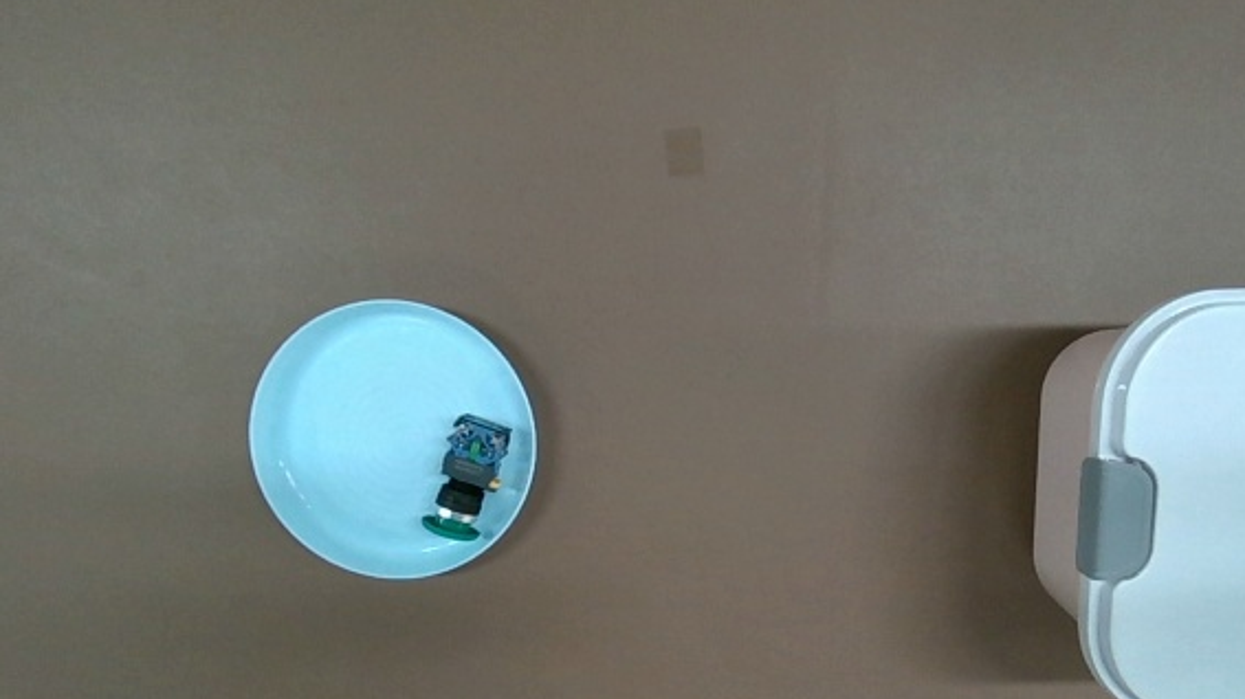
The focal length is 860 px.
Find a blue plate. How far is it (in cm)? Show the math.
Pixel: (364, 394)
Opposite edges: (249, 439), (535, 439)
Apparent size = 535 − 249 = 286 px
Real size ≈ 18.6 cm
Depth = focal length × real size ÷ apparent size = 860 × 18.6 ÷ 286 = 55.9 cm
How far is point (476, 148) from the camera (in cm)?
54.8
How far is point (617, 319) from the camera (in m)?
0.569
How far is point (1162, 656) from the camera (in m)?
0.456
